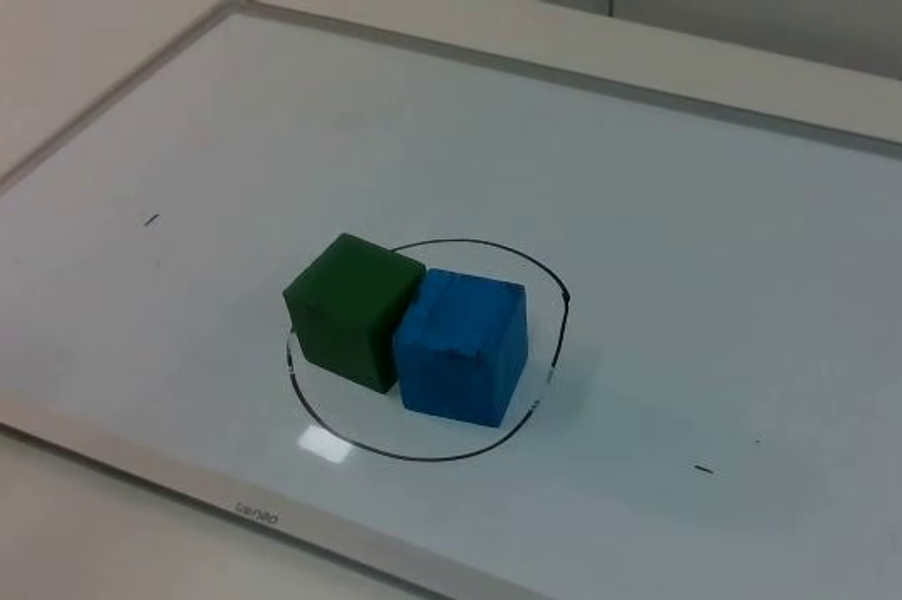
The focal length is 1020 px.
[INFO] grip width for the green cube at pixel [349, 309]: 5 cm
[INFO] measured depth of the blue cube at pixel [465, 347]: 45 cm
